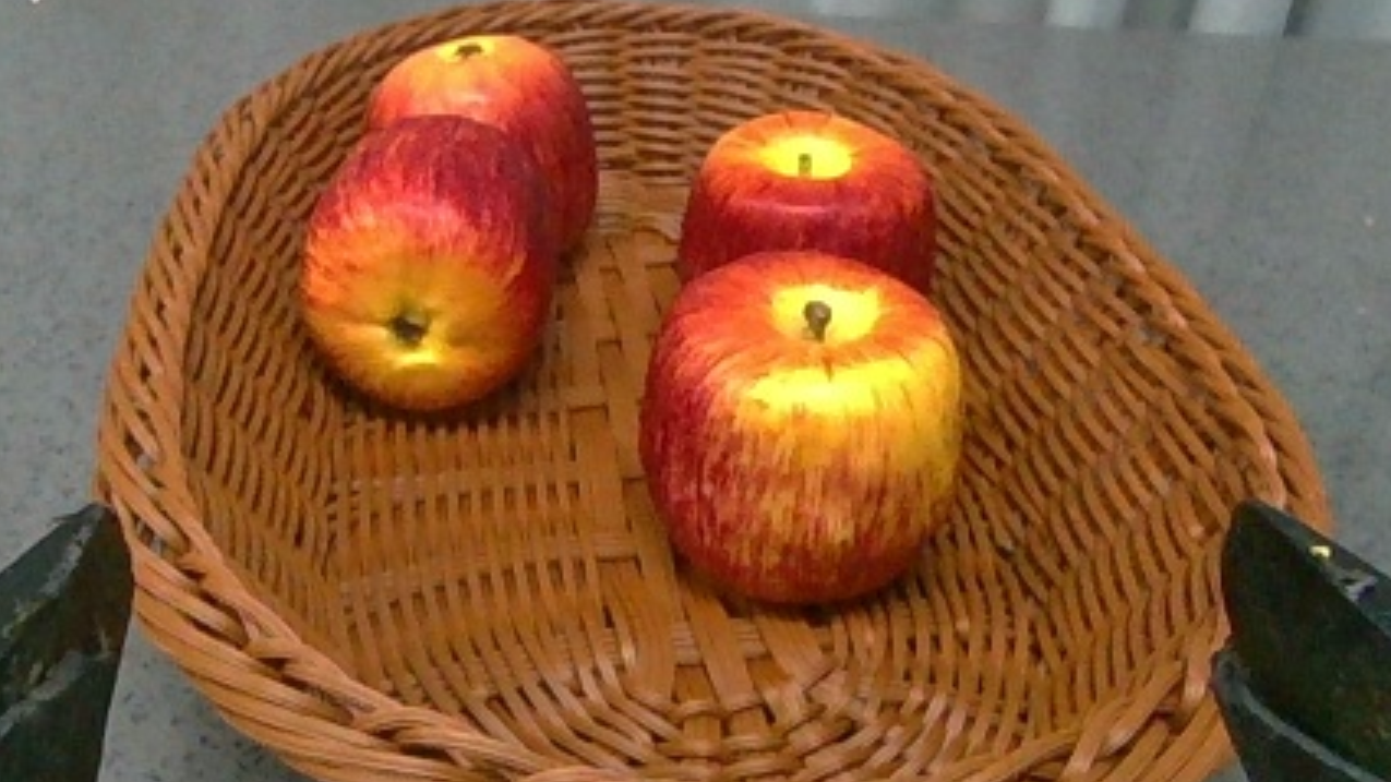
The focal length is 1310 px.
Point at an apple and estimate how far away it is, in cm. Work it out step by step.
Position in the image: (803, 413)
Opposite edges: (800, 253), (800, 603)
Size in pixels = 603 - 253 = 350 px
True size ≈ 7.4 cm
Distance from the camera = focal length × true size / size in pixels = 1310 × 7.4 / 350 = 27.7 cm
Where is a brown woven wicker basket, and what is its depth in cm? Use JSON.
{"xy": [446, 616], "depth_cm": 27.6}
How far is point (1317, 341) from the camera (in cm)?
40.7
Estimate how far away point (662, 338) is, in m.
0.29
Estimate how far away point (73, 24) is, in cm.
61.2
